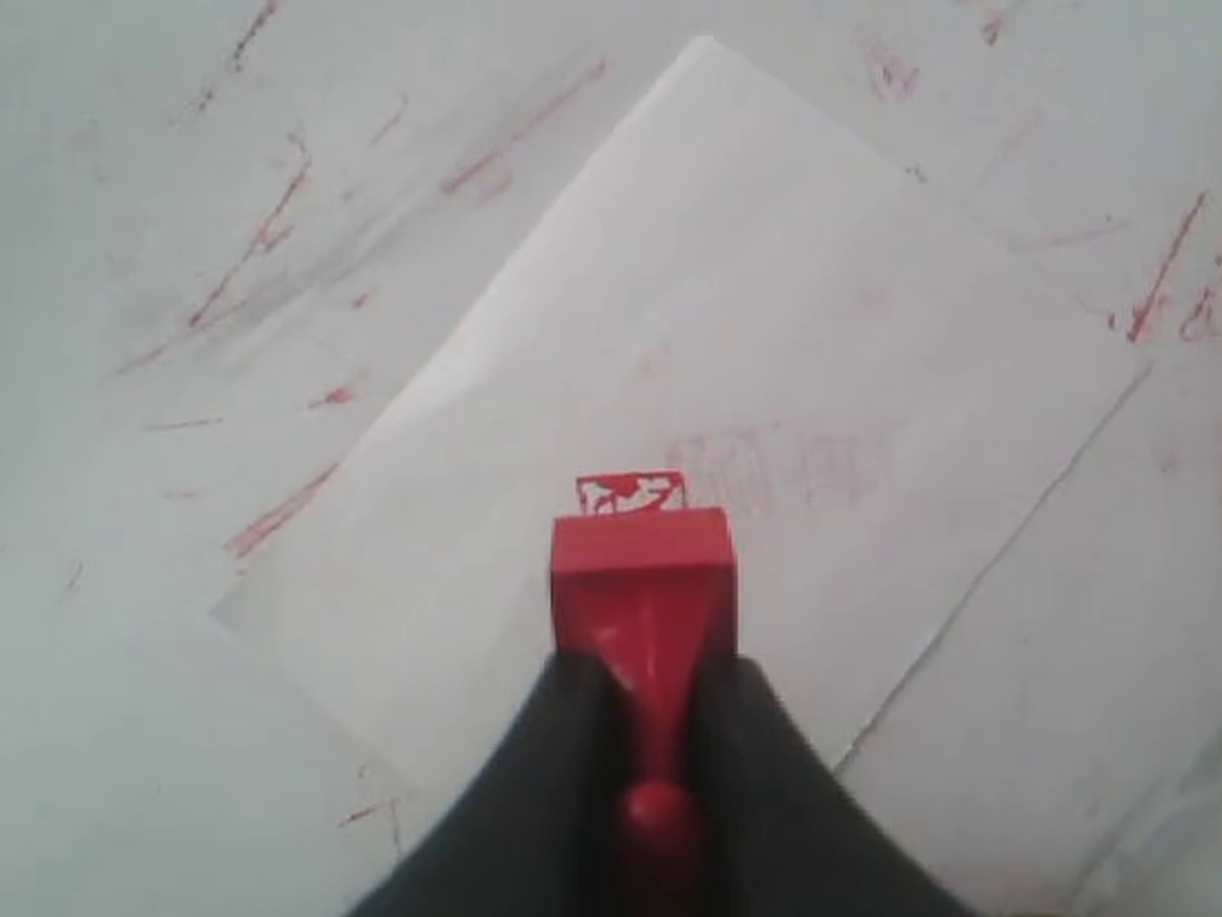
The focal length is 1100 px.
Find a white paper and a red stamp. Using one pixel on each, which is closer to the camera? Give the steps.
White paper: at (712, 382), depth: about 20.4 cm
Red stamp: at (638, 576), depth: about 11.3 cm
Depths: 11.3 < 20.4
Answer: red stamp
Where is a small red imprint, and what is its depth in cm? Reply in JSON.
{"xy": [625, 489], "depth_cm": 20.2}
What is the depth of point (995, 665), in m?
0.197
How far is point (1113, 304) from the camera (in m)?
0.204
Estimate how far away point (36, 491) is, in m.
0.204
